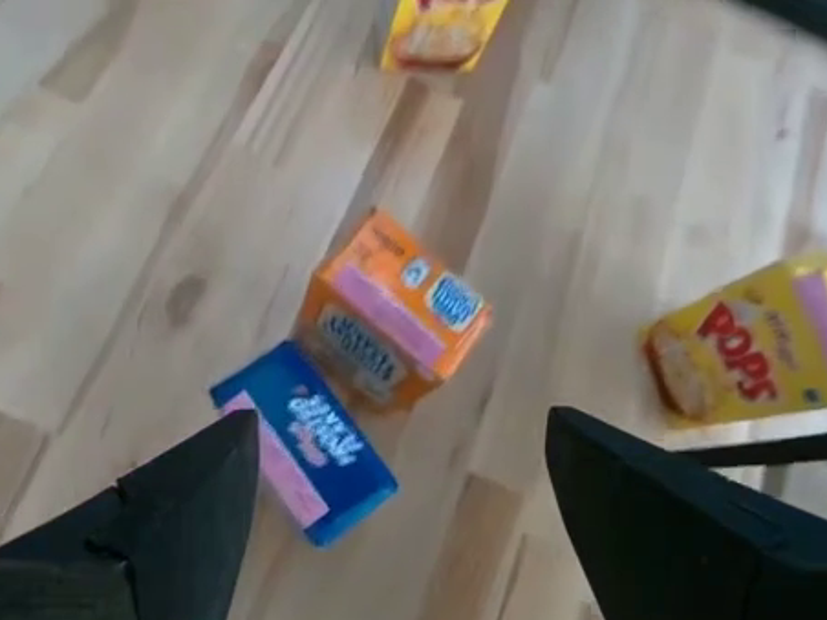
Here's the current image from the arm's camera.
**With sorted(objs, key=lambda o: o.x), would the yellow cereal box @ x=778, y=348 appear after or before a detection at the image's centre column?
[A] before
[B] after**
[B]

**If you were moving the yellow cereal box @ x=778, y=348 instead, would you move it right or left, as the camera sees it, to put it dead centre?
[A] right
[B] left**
[B]

